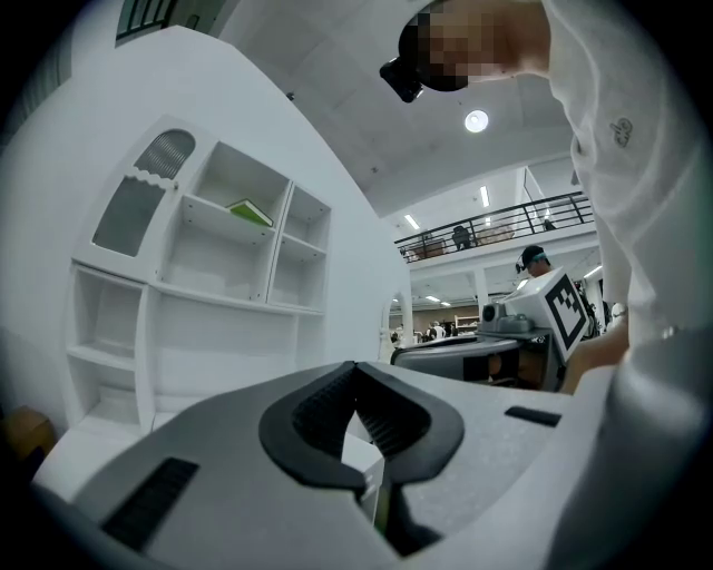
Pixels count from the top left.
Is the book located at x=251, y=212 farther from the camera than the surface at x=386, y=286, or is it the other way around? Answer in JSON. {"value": "surface at x=386, y=286"}
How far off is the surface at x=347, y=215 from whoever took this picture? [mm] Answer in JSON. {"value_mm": 1449}
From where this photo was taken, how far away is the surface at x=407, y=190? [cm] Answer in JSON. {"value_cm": 438.1}
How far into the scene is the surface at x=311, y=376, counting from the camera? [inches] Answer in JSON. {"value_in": 3.4}
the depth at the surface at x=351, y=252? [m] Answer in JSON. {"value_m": 1.409}
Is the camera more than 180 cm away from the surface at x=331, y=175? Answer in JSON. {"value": false}
